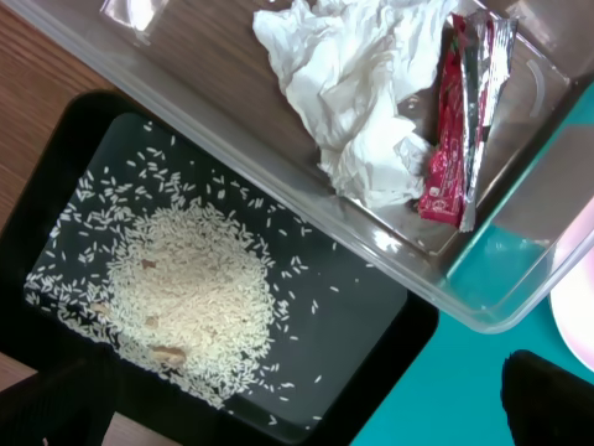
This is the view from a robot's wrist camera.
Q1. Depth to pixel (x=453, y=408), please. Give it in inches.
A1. Looks like 12.6 in.

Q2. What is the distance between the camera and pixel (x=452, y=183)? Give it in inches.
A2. Approximately 10.1 in.

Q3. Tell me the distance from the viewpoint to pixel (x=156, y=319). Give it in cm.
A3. That's 30.3 cm.

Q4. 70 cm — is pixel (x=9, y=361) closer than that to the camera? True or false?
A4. True.

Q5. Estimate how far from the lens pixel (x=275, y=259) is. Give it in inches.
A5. Roughly 11.6 in from the viewpoint.

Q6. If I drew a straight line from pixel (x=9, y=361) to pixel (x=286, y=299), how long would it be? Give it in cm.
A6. Estimated: 22.1 cm.

